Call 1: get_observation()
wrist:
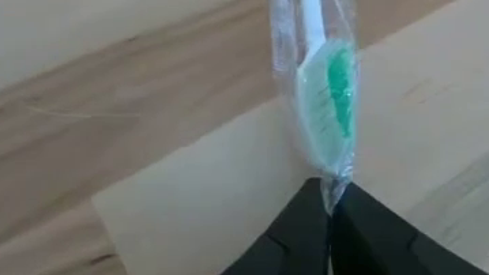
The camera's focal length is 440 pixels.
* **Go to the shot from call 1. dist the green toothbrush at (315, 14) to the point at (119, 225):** 73 mm
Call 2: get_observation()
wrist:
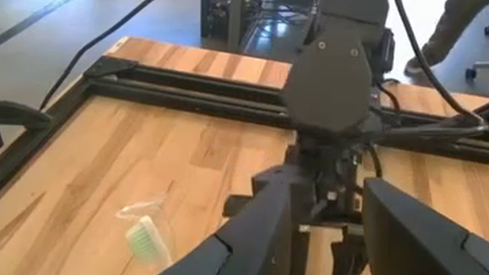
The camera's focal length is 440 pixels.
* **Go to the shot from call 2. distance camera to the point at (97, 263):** 450 mm
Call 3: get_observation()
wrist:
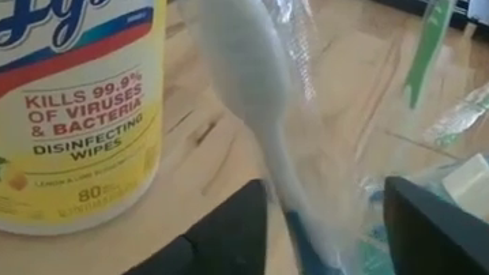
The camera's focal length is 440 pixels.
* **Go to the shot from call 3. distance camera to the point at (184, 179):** 275 mm
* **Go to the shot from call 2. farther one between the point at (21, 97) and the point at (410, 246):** The point at (21, 97)
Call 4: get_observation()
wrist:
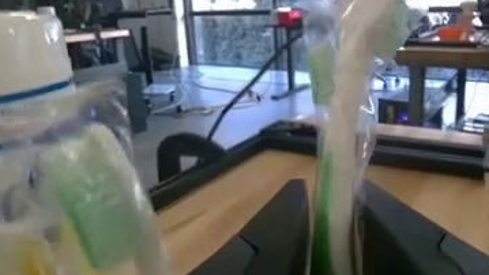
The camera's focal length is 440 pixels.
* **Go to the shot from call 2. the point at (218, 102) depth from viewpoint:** 650 mm
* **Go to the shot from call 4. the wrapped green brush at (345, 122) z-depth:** 93 mm
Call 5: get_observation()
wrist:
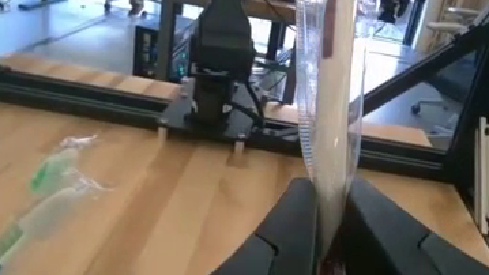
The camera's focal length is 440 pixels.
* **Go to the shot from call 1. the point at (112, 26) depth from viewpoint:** 117 mm
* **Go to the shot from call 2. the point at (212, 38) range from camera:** 2561 mm
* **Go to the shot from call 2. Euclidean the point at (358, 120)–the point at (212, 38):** 2350 mm
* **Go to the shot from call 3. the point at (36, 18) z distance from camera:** 157 mm
